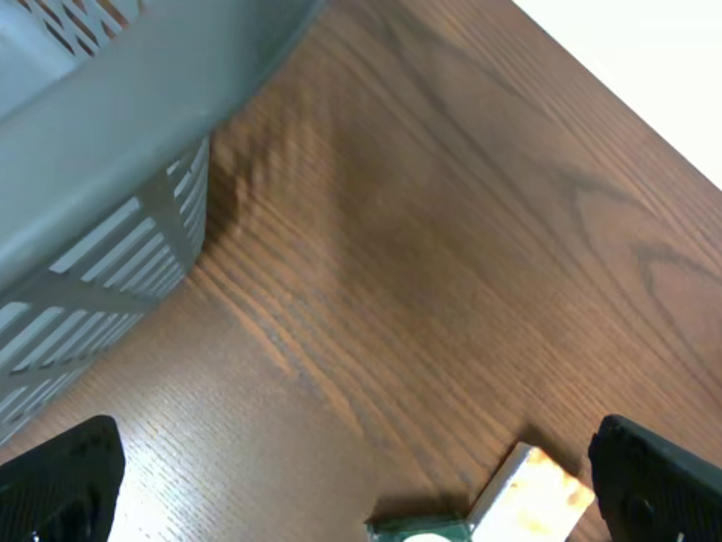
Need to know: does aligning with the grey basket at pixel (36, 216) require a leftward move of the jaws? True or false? True
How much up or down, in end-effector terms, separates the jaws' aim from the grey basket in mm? 46 mm up
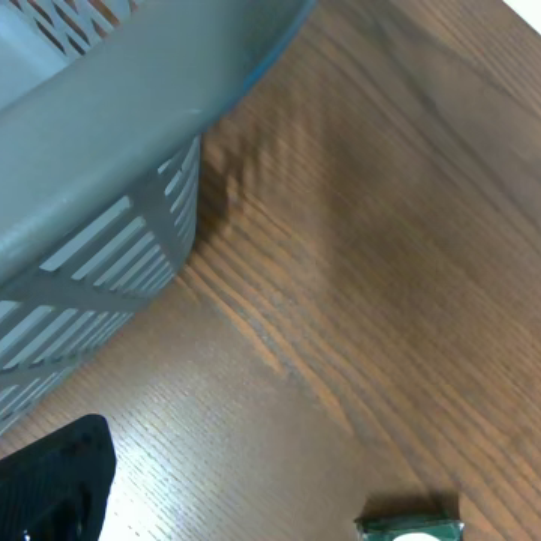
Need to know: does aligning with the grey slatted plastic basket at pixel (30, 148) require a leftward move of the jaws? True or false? True
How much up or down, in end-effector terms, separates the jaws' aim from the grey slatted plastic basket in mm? 55 mm up
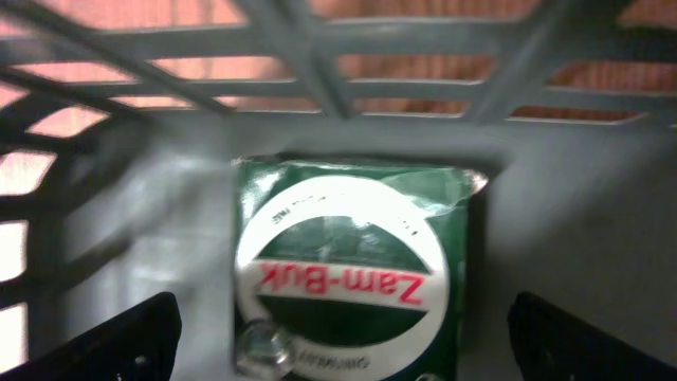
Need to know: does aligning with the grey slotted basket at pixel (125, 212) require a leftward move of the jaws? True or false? True
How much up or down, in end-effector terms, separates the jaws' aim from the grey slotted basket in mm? 11 mm up
